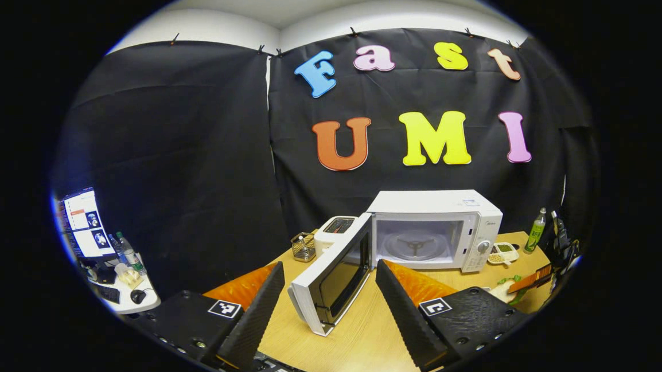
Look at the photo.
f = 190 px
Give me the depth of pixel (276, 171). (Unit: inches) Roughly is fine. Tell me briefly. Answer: That's 38in.
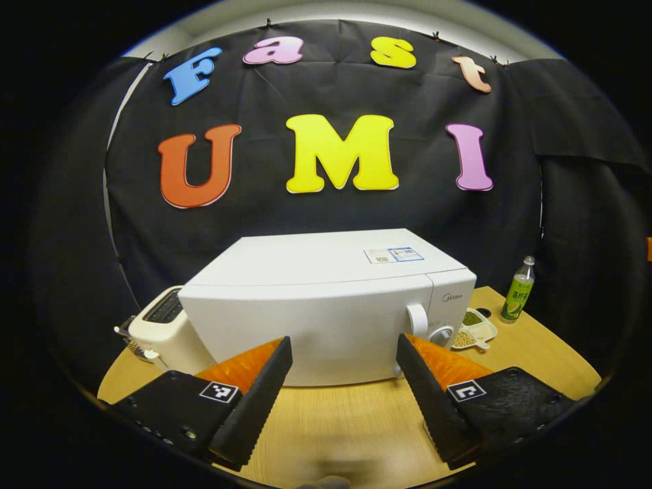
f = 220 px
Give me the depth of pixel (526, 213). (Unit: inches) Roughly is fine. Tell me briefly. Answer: That's 22in.
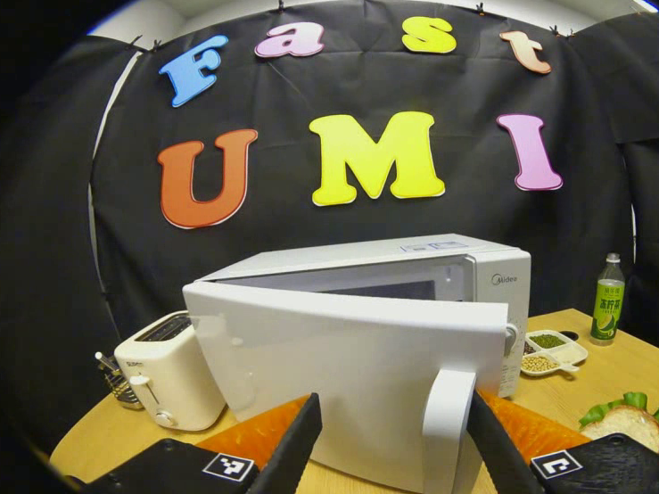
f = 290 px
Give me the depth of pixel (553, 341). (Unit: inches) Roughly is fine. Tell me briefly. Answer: That's 15in.
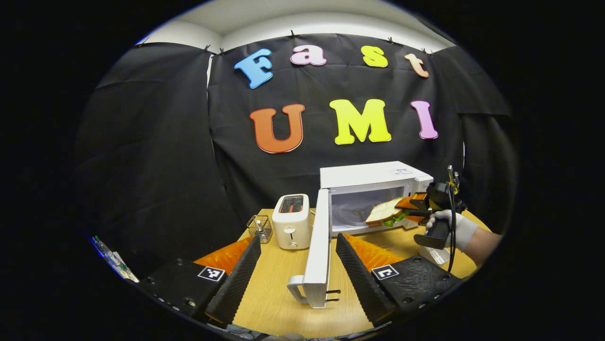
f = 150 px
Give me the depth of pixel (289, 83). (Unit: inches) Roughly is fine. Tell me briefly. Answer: That's 28in.
